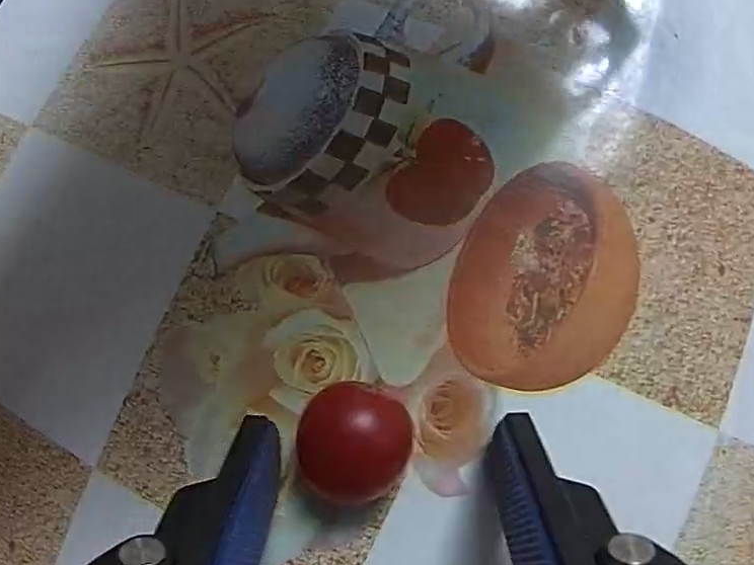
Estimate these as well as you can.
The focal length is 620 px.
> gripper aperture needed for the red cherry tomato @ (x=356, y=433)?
2.1 cm
